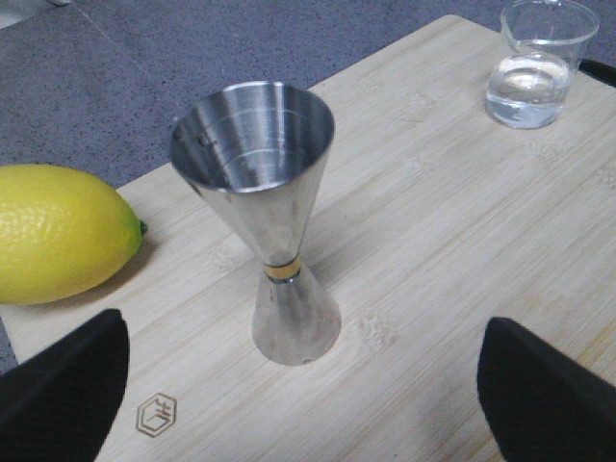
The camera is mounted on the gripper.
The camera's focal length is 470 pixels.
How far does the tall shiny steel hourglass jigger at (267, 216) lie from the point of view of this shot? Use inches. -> 5.2in from the camera.
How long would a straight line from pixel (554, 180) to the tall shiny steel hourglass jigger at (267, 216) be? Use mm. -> Roughly 197mm.
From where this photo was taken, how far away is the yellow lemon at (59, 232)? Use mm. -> 202mm from the camera.
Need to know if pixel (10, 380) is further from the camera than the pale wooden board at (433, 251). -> no
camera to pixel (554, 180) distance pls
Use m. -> It's 0.263m away.
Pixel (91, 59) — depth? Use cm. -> Around 43.1cm.
